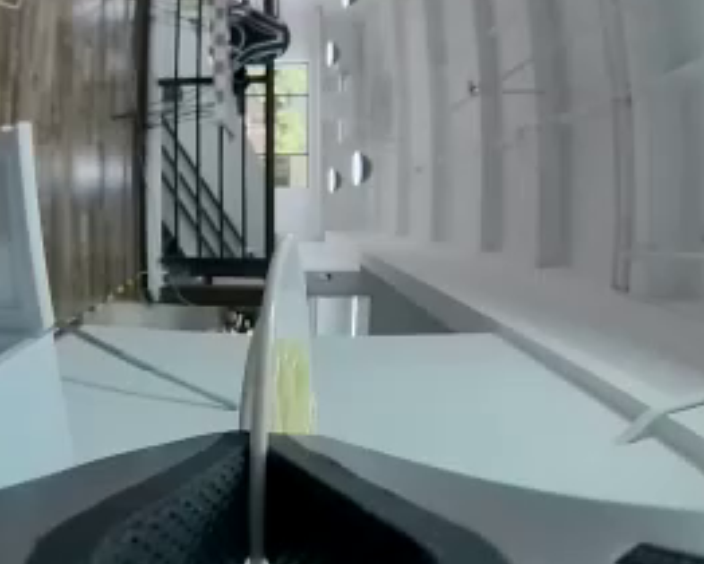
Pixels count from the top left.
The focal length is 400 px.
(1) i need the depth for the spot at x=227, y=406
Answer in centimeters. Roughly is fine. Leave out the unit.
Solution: 111
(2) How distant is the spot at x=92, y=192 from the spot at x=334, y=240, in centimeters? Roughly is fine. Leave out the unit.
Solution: 387
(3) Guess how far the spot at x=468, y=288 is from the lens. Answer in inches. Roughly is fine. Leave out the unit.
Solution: 113
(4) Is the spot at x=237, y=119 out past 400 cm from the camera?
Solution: no
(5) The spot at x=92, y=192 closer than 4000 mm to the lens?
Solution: yes
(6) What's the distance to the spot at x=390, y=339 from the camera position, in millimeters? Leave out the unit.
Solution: 1857
